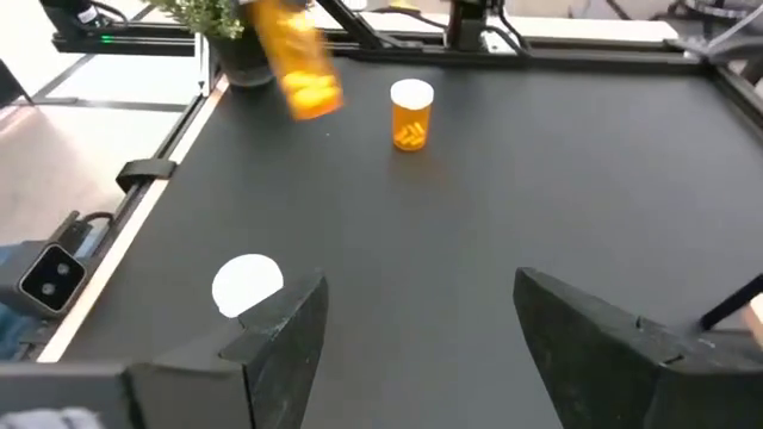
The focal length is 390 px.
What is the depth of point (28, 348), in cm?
29.4
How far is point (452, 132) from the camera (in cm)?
47.6
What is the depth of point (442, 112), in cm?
50.4
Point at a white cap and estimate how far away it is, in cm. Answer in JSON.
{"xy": [247, 280], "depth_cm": 25.9}
